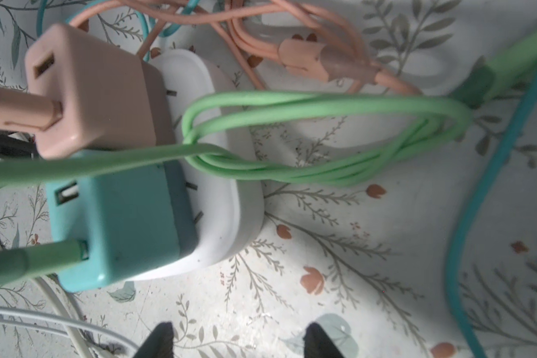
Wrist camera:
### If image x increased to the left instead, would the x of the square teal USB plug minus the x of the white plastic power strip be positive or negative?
Positive.

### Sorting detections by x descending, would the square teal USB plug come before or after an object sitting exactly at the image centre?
After.

